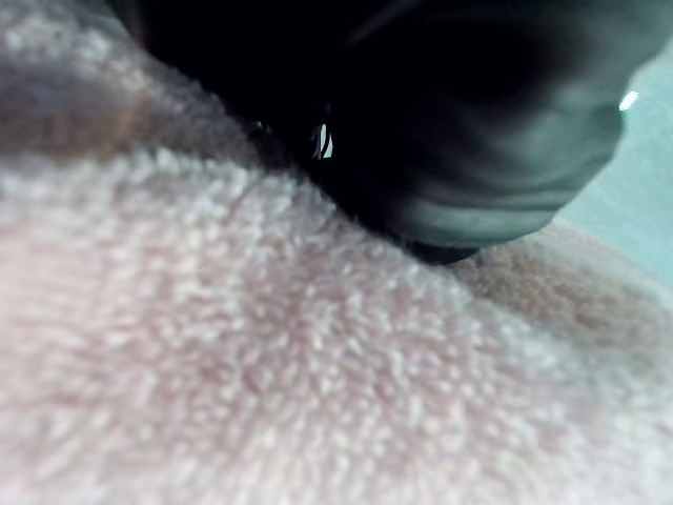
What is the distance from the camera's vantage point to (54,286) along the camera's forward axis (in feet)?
0.182

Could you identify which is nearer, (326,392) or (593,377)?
(326,392)

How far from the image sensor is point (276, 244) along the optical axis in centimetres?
7.8

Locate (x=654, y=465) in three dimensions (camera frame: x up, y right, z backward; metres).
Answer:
(-0.049, 0.075, -0.075)

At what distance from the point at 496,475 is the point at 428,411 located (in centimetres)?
2.0

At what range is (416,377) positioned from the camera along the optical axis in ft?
0.241

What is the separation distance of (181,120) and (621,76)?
9.3 centimetres

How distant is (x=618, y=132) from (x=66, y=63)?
12.1 cm

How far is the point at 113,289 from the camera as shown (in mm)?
60

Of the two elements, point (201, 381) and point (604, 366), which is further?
point (604, 366)

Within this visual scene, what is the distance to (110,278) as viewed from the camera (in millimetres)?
61

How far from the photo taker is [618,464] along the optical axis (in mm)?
76

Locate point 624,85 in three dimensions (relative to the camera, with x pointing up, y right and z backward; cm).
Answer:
(3.0, 4.7, -5.2)

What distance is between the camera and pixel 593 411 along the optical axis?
0.083m

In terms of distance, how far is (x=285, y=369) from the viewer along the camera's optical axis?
0.215 feet

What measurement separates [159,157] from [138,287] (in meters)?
0.032

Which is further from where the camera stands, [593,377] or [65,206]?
[593,377]

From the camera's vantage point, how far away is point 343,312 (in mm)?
76

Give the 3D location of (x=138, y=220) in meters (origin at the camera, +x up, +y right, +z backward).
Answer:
(0.009, -0.044, -0.067)

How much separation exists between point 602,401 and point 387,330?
0.063 meters

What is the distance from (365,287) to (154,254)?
48 mm
